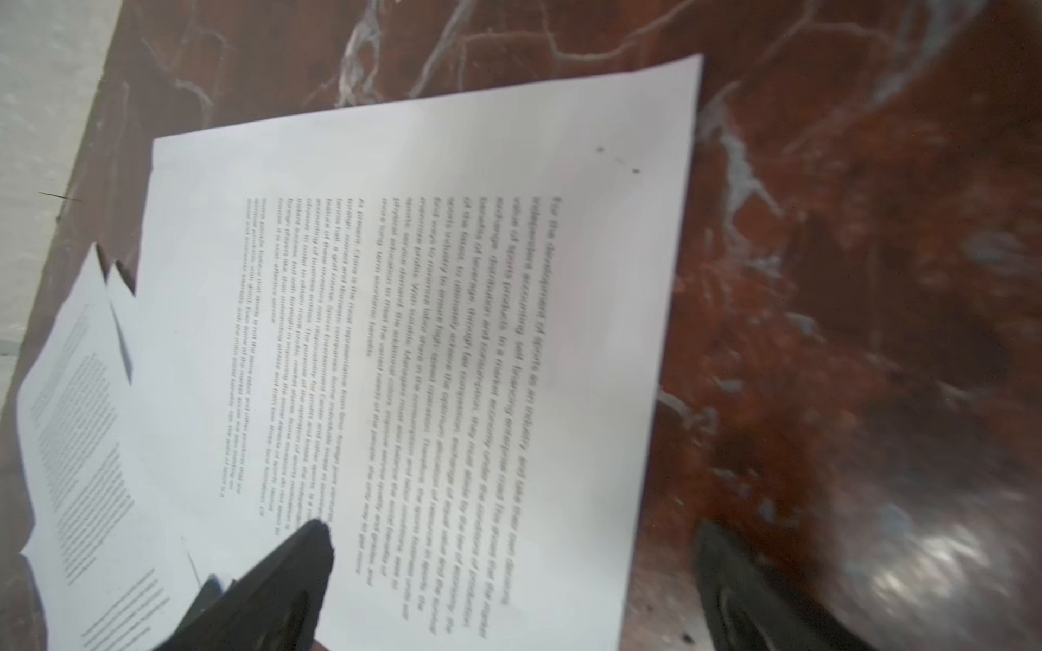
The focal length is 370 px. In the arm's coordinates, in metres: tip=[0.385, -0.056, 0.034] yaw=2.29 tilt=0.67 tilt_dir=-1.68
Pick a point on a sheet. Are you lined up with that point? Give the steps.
Sheet: at (407, 269)
Going straight down, the gripper lands at: (538, 500)
Error right in the image ≈ -0.052 m
Error up in the image ≈ 0.072 m
Image right, in the arm's axes = (cos(yaw), sin(yaw)) = (cos(2.29), sin(2.29)) = (-0.659, 0.752)
Image up, in the arm's axes = (-sin(yaw), cos(yaw)) = (-0.752, -0.659)
Move = error right × image right + error up × image up = -0.052 × (-0.659, 0.752) + 0.072 × (-0.752, -0.659) = (-0.020, -0.087) m
New position = tip + move = (0.385, -0.056) + (-0.020, -0.087) = (0.365, -0.143) m
Distance to move = √((-0.020)² + (-0.087)²) = 0.089 m
Lined up (within 0.02 m)? 0.089 ≥ 0.02, so no
